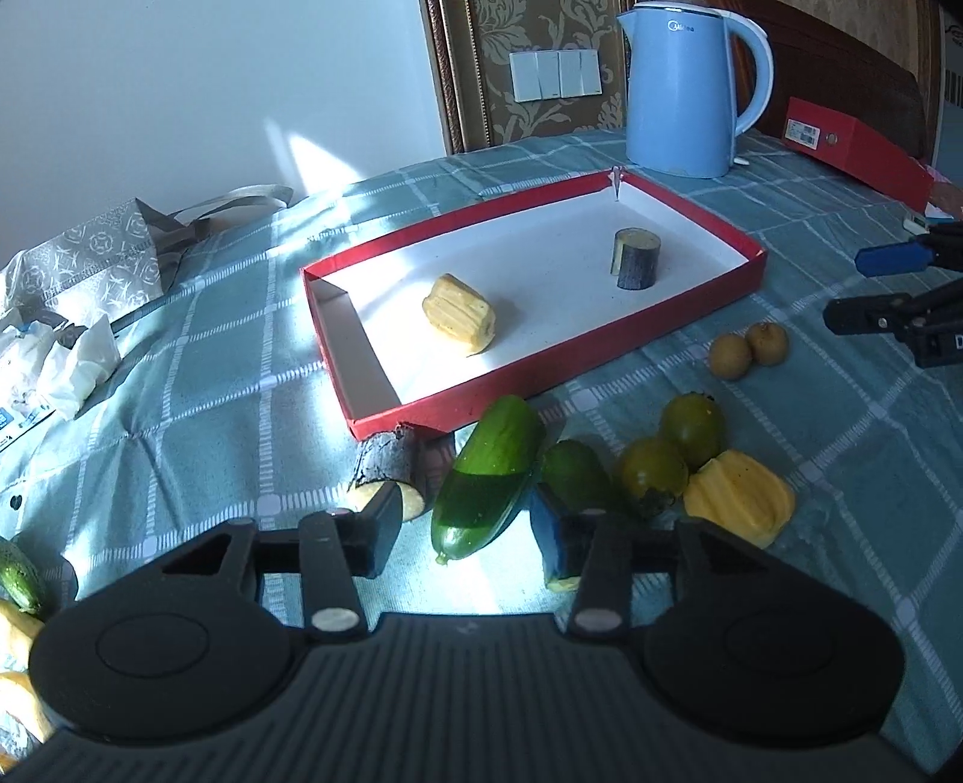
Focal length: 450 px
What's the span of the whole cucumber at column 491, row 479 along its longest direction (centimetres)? 7.9cm
